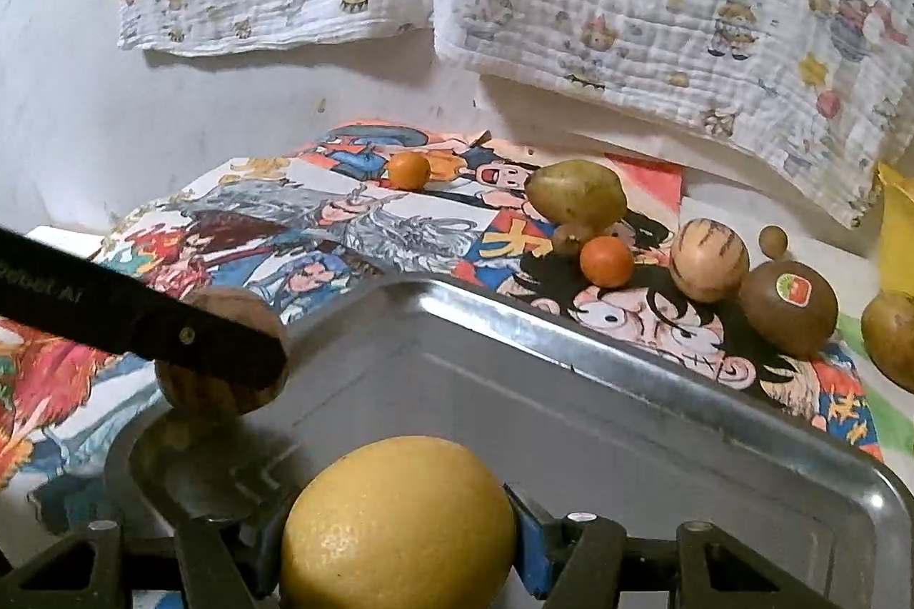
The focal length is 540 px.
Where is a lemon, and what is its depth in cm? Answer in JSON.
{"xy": [400, 539], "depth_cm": 10.0}
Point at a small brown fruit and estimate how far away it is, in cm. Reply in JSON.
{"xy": [789, 303], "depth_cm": 23.9}
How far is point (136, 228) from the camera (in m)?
0.356
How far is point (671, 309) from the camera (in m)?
0.294
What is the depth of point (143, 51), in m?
0.645
